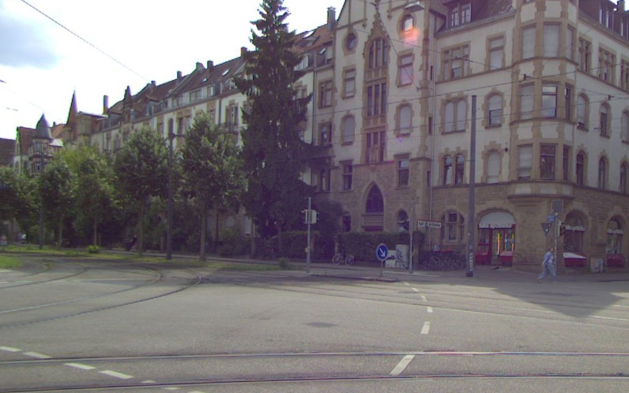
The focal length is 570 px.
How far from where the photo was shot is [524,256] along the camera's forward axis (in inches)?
1344

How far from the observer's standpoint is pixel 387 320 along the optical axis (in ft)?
33.3

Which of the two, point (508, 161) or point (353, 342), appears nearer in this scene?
point (353, 342)

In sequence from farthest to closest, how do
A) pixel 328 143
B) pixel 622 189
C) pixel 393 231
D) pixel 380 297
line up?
pixel 328 143, pixel 622 189, pixel 393 231, pixel 380 297

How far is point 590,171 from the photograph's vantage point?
3693 cm

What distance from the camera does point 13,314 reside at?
10.6 m

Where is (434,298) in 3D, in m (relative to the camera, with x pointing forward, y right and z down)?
(14.57, 3.15, 2.56)

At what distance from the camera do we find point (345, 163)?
46324mm

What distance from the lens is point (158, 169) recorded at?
3940cm

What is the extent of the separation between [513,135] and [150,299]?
90.9ft

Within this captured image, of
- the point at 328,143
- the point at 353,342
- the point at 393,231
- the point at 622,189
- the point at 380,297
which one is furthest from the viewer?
the point at 328,143

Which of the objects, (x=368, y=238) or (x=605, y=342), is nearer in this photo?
(x=605, y=342)

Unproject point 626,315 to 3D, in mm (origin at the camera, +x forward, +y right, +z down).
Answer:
(11780, 6827, 2475)

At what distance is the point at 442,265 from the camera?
32.9 m

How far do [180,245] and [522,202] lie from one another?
3212 centimetres

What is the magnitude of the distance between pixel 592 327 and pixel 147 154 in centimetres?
3434

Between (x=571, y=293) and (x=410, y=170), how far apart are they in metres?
23.7

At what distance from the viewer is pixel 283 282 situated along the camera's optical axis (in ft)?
62.0

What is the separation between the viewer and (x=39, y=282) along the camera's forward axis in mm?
16697

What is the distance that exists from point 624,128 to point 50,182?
155ft

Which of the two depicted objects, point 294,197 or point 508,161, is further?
point 294,197

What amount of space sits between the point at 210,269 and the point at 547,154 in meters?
25.3

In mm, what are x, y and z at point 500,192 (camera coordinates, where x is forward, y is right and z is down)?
(35709, 11880, -297)
